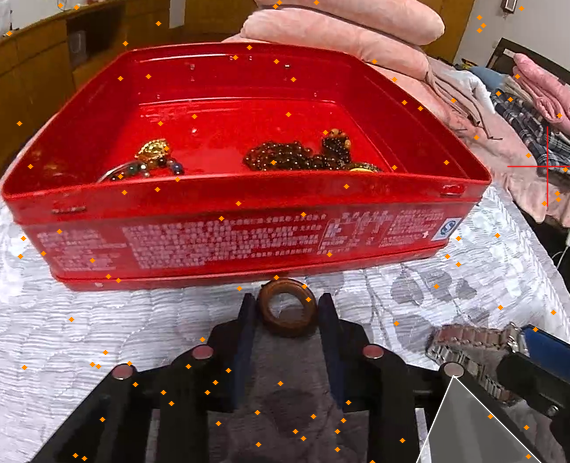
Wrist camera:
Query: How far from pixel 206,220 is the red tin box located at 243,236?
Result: roughly 1.7 cm
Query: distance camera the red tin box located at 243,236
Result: roughly 10.4 cm
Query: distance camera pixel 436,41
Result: roughly 224.8 cm
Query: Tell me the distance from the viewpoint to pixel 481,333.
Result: roughly 10.1 cm
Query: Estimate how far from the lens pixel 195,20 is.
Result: roughly 268.8 cm
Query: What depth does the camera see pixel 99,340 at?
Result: roughly 9.9 cm
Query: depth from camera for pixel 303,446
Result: roughly 8.6 cm
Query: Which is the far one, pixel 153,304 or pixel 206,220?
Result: pixel 153,304
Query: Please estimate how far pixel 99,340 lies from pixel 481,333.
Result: roughly 18.5 cm
